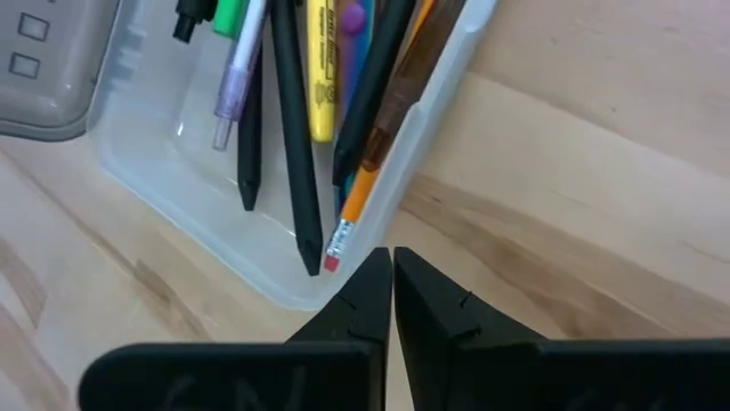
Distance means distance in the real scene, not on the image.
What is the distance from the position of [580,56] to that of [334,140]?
0.09 metres

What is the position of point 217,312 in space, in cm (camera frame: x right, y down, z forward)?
(-7.1, 5.2, 18.1)

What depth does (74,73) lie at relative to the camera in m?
0.22

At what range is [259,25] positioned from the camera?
143 millimetres

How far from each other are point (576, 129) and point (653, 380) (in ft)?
0.33

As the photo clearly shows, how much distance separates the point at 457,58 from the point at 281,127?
7.7cm

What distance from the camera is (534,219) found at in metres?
0.12

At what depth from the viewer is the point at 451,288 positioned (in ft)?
0.26

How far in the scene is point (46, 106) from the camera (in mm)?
234

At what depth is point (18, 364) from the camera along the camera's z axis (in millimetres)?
258

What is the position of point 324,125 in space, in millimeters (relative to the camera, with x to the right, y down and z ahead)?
(-15, -30, 139)

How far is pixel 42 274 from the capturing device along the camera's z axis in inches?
9.59

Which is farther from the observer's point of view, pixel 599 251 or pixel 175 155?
pixel 175 155

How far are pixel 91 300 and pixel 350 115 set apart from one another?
0.20 metres

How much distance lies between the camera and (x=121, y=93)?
0.20 m

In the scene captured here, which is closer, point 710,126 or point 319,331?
point 319,331

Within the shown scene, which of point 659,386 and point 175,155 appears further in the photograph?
point 175,155

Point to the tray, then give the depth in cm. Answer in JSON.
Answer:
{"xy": [205, 217], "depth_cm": 17.9}
